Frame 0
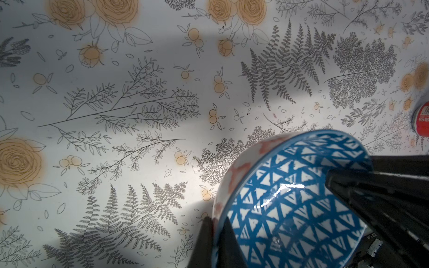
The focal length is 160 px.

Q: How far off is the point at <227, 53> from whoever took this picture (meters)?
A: ~0.189 m.
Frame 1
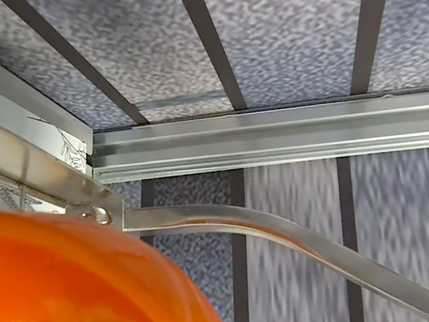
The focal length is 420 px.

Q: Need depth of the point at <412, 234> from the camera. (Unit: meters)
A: ~0.321 m.
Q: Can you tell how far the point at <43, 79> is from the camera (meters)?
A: ~0.293 m.
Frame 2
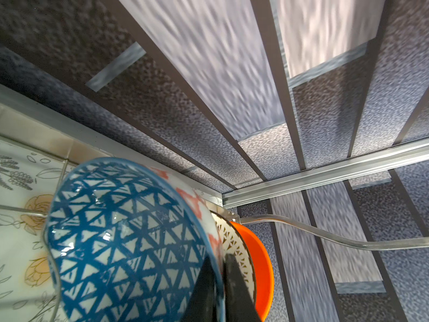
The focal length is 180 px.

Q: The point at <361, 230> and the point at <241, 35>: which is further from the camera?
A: The point at <361, 230>.
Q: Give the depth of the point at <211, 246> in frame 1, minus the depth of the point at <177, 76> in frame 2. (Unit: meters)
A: 0.179 m.
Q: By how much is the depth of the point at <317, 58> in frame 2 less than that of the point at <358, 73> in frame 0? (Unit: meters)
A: 0.068 m.
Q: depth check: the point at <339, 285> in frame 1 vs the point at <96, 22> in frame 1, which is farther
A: The point at <339, 285> in frame 1.
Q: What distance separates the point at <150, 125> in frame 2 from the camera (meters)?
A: ~0.240 m.
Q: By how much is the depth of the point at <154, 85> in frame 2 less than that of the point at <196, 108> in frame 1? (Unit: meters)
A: 0.156 m.
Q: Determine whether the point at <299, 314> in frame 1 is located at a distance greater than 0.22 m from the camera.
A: Yes.
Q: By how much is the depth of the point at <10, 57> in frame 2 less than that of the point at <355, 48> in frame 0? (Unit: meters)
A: 0.097 m.
